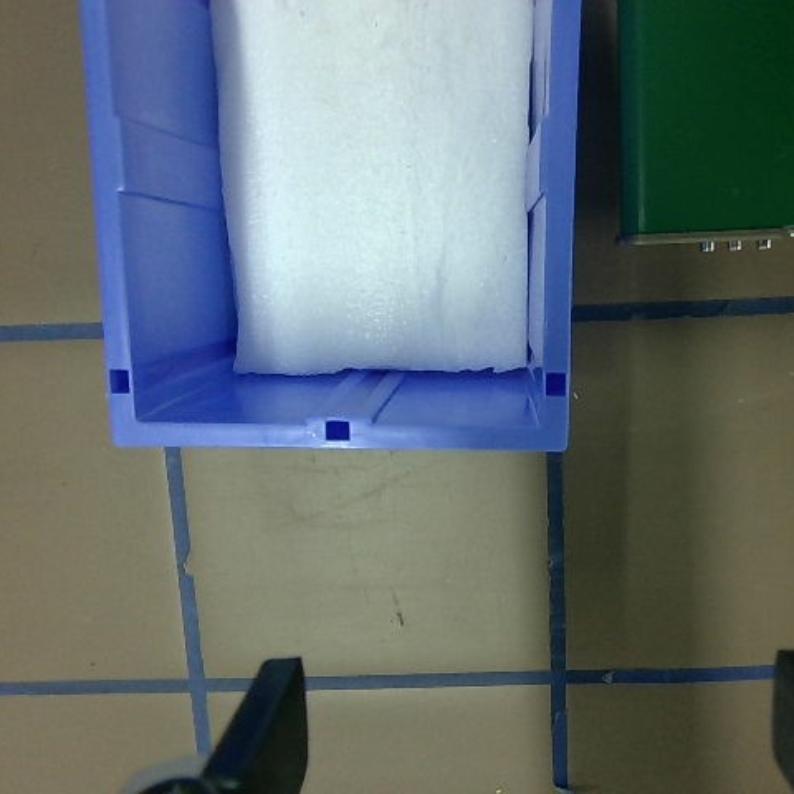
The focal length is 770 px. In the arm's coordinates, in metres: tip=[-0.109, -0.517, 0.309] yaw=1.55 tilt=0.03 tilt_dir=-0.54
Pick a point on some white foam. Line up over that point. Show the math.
White foam: pixel (376, 114)
Where the gripper would land: (505, 422)
Gap right in the picture ≈ -0.068 m
Gap up in the picture ≈ 0.177 m
Picture right, in the arm's axes = (cos(yaw), sin(yaw)) = (cos(1.55), sin(1.55)) = (0.021, 1.000)
Picture up, in the arm's axes = (-sin(yaw), cos(yaw)) = (-1.000, 0.021)
Move = gap right × picture right + gap up × picture up = -0.068 × (0.021, 1.000) + 0.177 × (-1.000, 0.021) = (-0.178, -0.064) m
Goal = tip + move = (-0.109, -0.517) + (-0.178, -0.064) = (-0.287, -0.581) m
Distance to move = √((-0.178)² + (-0.064)²) = 0.189 m
Lined up to begin with (within 0.02 m)? 0.189 ≥ 0.02, so no
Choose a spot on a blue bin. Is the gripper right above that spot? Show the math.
Blue bin: pixel (177, 396)
Where the gripper would land: (505, 422)
Gap right in the picture ≈ -0.161 m
Gap up in the picture ≈ 0.034 m
Picture right, in the arm's axes = (cos(yaw), sin(yaw)) = (cos(1.55), sin(1.55)) = (0.021, 1.000)
Picture up, in the arm's axes = (-sin(yaw), cos(yaw)) = (-1.000, 0.021)
Move = gap right × picture right + gap up × picture up = -0.161 × (0.021, 1.000) + 0.034 × (-1.000, 0.021) = (-0.037, -0.160) m
Goal = tip + move = (-0.109, -0.517) + (-0.037, -0.160) = (-0.146, -0.677) m
Distance to move = √((-0.037)² + (-0.160)²) = 0.164 m
Lined up (within 0.02 m)? 0.164 ≥ 0.02, so no
